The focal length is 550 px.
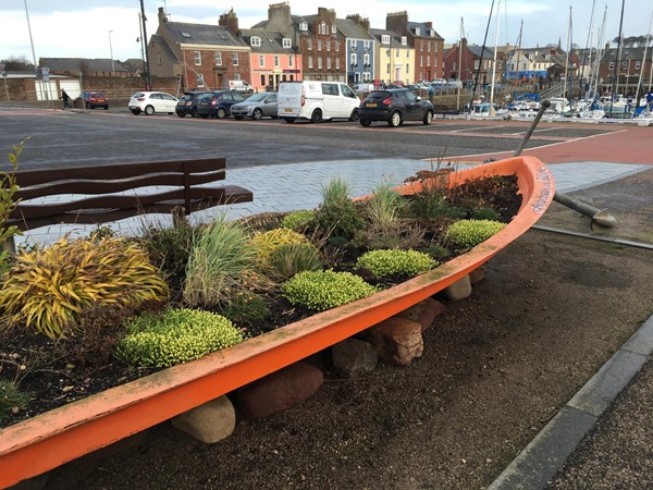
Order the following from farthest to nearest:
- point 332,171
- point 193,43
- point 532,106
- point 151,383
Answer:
1. point 193,43
2. point 532,106
3. point 332,171
4. point 151,383

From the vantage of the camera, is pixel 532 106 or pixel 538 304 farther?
pixel 532 106

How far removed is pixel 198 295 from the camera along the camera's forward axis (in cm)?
315

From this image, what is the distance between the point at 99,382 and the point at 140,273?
90cm

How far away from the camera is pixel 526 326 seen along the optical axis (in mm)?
4117

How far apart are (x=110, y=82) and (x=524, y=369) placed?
216ft

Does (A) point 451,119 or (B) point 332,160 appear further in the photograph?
(A) point 451,119

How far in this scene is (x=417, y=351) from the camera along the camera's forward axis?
354 cm

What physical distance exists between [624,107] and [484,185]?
38.4 m

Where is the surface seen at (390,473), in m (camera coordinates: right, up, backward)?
(0.29, -1.05, -2.55)

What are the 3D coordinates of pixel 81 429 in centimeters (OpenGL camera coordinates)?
(-86, -65, -194)

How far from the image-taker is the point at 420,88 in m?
54.0

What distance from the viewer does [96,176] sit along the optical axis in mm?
4262

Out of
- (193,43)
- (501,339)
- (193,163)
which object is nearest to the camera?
(501,339)

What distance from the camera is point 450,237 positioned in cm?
443

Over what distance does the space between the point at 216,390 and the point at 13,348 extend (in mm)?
1059

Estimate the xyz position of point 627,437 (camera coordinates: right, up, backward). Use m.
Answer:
(1.51, -0.96, -2.78)

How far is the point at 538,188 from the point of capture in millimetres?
5078

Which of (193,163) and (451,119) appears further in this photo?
(451,119)

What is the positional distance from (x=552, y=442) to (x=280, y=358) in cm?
141

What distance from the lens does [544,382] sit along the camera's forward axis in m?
3.33

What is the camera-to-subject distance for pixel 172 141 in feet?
56.2

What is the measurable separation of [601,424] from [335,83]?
2524 cm
